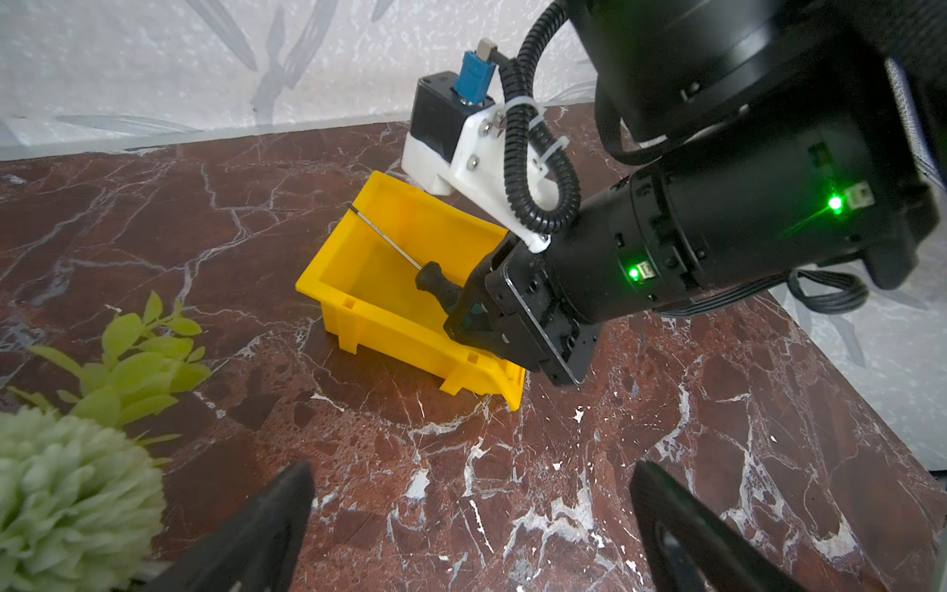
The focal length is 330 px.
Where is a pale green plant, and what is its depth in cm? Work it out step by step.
Location: (149, 366)
Edges: (108, 325), (148, 415)
Size in the image = √((148 - 108)² + (415 - 325)²) = 98 px
True size ≈ 3.8 cm
Distance = focal length × true size / size in the image = 330 × 3.8 / 98 = 12.8 cm
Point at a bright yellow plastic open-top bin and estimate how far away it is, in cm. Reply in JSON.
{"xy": [380, 313], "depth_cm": 21.9}
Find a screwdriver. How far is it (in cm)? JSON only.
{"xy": [432, 282], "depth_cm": 24.4}
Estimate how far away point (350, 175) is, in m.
0.37
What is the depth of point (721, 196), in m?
0.11
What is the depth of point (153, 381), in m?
0.14
